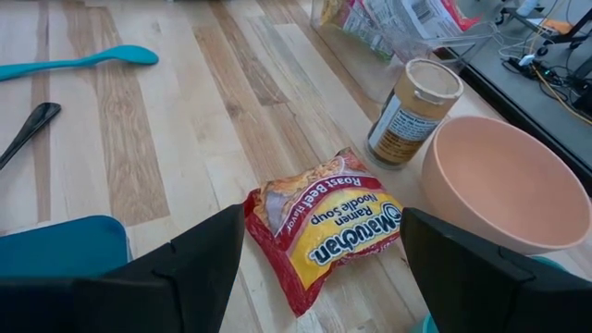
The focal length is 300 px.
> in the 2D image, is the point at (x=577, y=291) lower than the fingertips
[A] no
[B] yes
B
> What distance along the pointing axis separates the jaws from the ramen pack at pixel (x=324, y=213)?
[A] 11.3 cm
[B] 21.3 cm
A
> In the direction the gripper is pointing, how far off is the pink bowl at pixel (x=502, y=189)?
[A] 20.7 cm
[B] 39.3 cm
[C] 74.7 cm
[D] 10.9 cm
A
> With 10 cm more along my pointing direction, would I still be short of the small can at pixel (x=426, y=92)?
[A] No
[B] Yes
B
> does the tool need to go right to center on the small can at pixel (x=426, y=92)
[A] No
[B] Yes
B
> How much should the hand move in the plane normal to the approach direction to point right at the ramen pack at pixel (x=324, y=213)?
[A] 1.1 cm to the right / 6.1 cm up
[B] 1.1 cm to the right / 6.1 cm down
B
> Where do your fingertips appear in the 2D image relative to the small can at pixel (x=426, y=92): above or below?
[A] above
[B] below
B
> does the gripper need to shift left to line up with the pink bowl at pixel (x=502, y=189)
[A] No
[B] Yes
A
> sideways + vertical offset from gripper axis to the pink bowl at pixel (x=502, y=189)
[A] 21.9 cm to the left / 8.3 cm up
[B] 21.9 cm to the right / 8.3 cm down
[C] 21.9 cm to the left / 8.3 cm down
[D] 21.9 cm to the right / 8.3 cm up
B
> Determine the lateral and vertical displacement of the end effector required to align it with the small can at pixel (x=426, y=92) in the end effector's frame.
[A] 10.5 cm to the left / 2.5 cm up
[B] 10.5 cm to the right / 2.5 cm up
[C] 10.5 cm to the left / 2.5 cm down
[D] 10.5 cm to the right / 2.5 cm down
B
